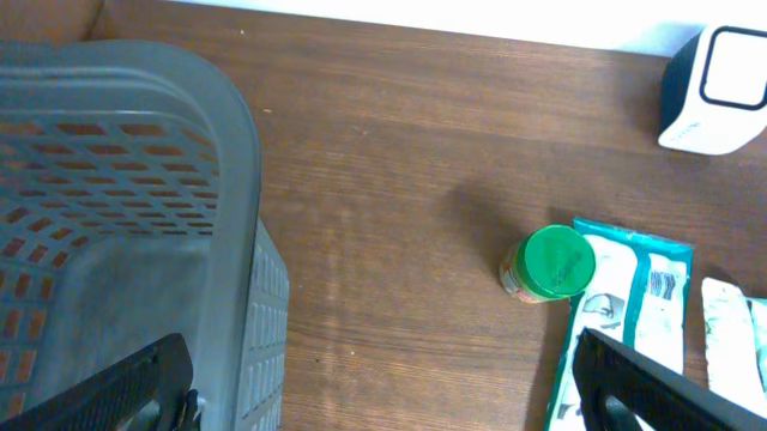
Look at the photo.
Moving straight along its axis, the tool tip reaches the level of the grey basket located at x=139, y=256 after 0.28 meters.
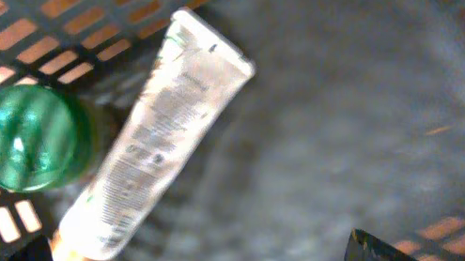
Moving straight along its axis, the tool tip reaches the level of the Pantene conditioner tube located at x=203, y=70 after 0.15 meters.
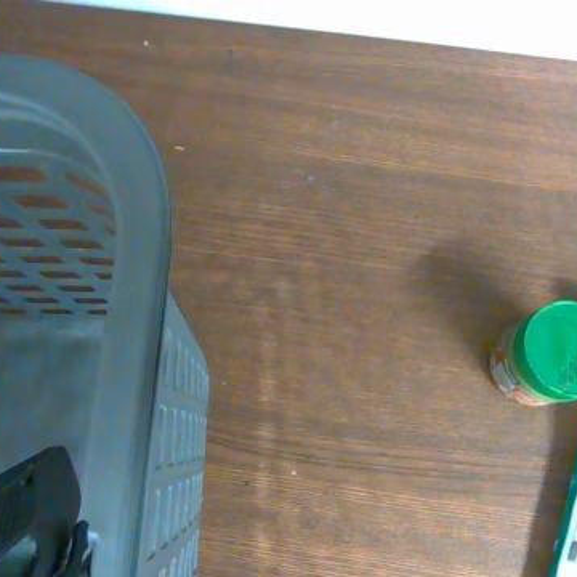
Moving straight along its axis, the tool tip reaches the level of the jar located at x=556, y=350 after 0.23 meters.
